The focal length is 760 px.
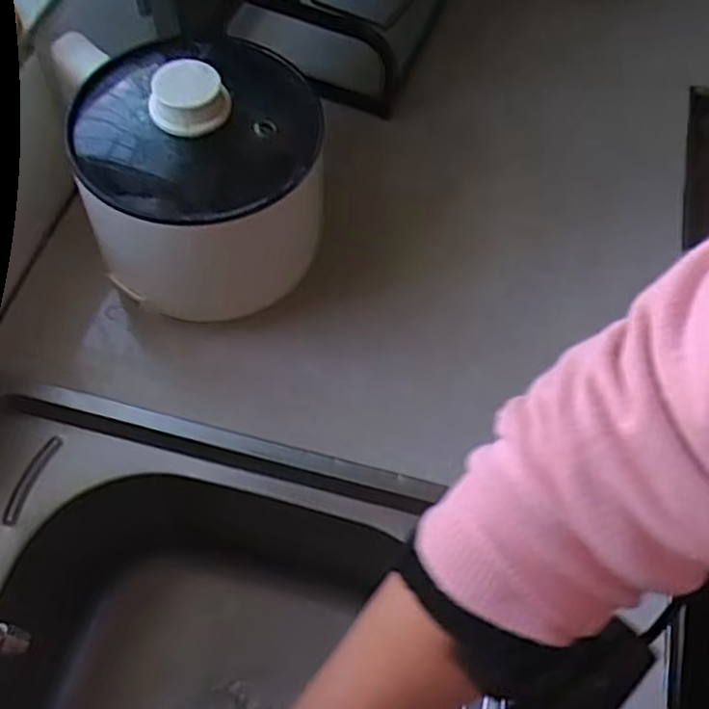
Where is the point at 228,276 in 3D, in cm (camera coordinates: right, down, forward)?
(-9.1, -5.6, 54.8)

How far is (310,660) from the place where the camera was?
63.7 cm

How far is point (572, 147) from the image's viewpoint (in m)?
0.729

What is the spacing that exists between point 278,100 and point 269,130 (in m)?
0.030

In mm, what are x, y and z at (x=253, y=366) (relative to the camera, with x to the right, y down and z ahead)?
(-75, 9, 564)

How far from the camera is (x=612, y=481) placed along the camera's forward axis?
254mm

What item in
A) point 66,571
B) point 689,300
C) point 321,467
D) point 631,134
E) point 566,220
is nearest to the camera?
point 689,300

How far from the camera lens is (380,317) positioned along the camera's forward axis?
1.918 ft

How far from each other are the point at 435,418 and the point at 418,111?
0.319 meters

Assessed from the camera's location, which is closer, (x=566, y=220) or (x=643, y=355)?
(x=643, y=355)

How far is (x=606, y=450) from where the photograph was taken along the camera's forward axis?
0.834 feet

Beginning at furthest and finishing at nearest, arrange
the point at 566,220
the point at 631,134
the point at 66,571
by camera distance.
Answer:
the point at 631,134
the point at 566,220
the point at 66,571

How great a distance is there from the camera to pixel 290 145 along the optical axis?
484mm

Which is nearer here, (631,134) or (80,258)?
(80,258)

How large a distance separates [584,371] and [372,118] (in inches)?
19.18

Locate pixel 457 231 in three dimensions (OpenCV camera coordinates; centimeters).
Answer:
(8.8, -10.6, 65.1)

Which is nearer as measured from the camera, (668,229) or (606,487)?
(606,487)

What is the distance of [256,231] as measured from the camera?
53.1 centimetres

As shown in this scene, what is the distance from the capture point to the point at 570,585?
275mm

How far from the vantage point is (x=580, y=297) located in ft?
2.033

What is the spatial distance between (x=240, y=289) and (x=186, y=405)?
9.4 cm

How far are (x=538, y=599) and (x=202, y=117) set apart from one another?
13.86 inches

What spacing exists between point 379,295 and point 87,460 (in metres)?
0.248
